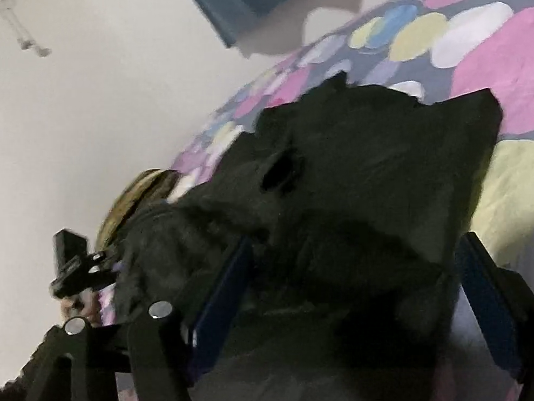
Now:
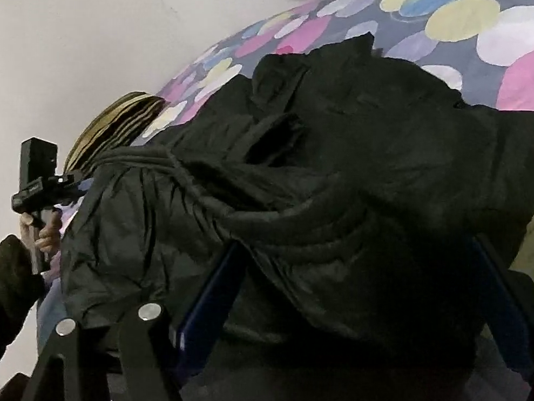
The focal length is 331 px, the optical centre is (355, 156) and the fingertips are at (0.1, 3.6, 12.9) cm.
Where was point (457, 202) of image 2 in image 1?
[418, 180]
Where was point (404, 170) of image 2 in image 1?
[375, 166]
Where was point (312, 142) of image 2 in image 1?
[309, 166]
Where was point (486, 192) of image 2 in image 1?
[441, 166]
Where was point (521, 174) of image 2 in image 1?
[467, 144]
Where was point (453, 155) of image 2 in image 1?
[411, 144]
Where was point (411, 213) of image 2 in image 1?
[385, 195]
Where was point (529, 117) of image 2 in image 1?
[469, 98]
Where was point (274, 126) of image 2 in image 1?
[277, 160]
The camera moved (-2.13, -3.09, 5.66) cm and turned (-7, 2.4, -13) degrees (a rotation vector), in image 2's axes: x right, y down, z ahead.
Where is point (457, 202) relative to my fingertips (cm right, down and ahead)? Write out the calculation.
Same point in image 1: (418, 180)
Lens distortion: small
Without the rotation = (418, 180) rotated by (7, -2.4, 13) degrees = (401, 152)
Disparity in x = 401 - 457 = -56 px
Pixels from centre = 401 - 355 = 46 px
Depth = (focal length × move right - pixels from centre × move ahead) / disparity = (331 × (-2.13) - 46 × 5.66) / (-56) = (-705.03 - 260.36) / (-56) = -965.39 / (-56) = 17.2 cm
Right of the camera ≈ 5.5 cm
Down from the camera ≈ 2.5 cm
Offset = (right, down, depth) - fingertips = (5.5, 2.5, 17.2) - (0.1, 3.6, 12.9) = (5.4, -1.1, 4.3) cm
Would the fingertips close on that exact spot? no
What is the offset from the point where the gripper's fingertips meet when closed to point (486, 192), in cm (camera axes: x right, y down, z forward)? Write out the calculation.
Same point in image 1: (441, 166)
Lens distortion: too large to triangulate
Estimated depth ≈ 17.1 cm
Right of the camera ≈ 7.1 cm
Down from the camera ≈ 2.0 cm
Offset = (right, down, depth) - fingertips = (7.1, 2.0, 17.1) - (0.1, 3.6, 12.9) = (7.0, -1.6, 4.2) cm
Would the fingertips close on that exact spot? no
